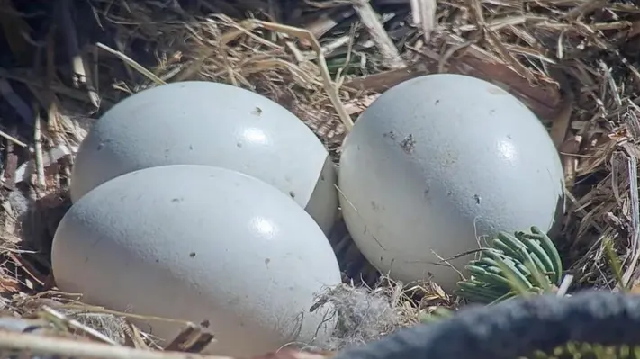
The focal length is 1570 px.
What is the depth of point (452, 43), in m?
0.458
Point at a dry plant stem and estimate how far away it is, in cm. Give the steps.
Pixel: (320, 63)
Edge pixels: (257, 20), (353, 126)
Size in the image = sqrt((353 - 257)^2 + (126 - 20)^2) = 143 px
Actual size: about 4.0 cm
Depth = focal length * actual size / size in the image = 1570 * 4.0 / 143 = 43.9 cm
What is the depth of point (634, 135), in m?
0.411
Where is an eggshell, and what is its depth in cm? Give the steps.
Pixel: (210, 142)
Edge pixels: (93, 128), (330, 160)
Size in the image = sqrt((330 - 93)^2 + (160 - 128)^2) = 239 px
Actual size: about 6.0 cm
Depth = focal length * actual size / size in the image = 1570 * 6.0 / 239 = 39.4 cm
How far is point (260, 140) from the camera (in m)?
0.393
